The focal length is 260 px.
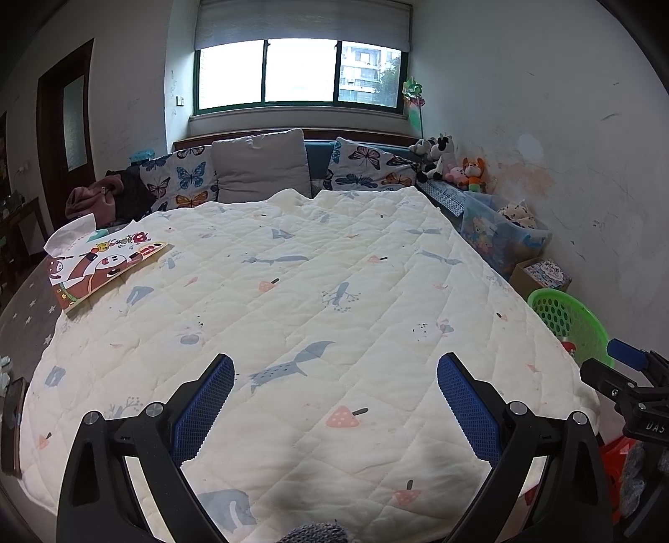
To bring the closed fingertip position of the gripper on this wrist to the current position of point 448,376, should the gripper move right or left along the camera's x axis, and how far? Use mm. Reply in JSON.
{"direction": "right", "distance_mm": 49}

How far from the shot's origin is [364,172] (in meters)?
1.539

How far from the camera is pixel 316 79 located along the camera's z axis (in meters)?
1.882

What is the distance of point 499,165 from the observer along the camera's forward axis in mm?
1150

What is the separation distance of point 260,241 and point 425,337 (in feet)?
1.054

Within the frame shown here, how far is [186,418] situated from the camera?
0.207ft

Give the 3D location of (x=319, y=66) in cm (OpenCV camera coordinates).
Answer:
(-13.5, -208.2, 180.1)

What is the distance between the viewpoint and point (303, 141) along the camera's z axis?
4.772 ft

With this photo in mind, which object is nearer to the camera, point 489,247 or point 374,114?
point 489,247

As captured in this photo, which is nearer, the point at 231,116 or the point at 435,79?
the point at 435,79

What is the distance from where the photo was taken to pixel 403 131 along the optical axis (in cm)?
212.6

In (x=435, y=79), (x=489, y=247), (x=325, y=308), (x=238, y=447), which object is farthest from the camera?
(x=435, y=79)

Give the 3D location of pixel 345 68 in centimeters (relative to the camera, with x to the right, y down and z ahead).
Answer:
(12.1, -209.0, 183.3)

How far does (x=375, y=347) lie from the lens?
273 millimetres

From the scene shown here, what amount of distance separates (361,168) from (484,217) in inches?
33.37

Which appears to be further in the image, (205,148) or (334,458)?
(205,148)

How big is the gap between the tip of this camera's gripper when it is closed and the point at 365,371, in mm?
132

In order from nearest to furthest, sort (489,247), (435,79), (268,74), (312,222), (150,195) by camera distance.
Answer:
(312,222), (489,247), (150,195), (435,79), (268,74)

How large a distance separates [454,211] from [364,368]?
134.2 cm

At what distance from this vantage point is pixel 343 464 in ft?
0.559

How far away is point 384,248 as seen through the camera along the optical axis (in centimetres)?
45.2

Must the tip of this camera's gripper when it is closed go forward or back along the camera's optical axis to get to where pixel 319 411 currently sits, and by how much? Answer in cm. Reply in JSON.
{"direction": "forward", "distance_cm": 7.9}

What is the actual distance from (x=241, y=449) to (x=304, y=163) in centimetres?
161.0

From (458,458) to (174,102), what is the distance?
2.419 metres

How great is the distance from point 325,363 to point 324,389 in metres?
0.031

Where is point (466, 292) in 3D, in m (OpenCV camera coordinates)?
(0.206, 0.012, 0.363)

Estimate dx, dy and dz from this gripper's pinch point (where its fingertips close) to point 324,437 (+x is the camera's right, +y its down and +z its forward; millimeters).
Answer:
(-7, 94, 59)
